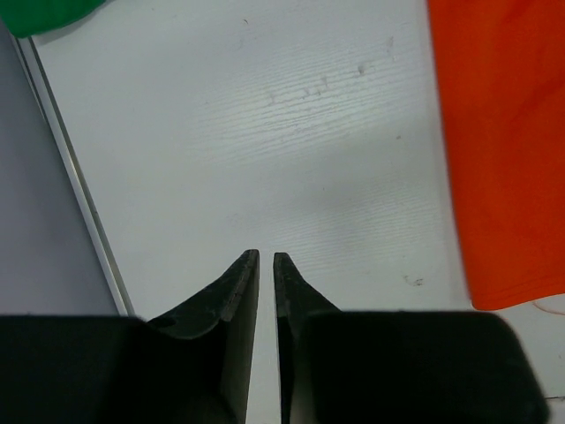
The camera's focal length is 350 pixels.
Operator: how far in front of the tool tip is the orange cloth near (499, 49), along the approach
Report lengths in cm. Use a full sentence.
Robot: Along the tool axis, the orange cloth near (499, 49) sits beyond the tool tip by 17.9 cm.
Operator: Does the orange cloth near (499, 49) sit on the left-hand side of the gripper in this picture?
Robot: No.
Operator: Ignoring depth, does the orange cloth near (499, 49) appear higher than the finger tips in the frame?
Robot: Yes.
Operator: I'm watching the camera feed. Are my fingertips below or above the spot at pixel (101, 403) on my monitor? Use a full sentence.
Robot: The fingertips appear above the spot at pixel (101, 403) in the picture.
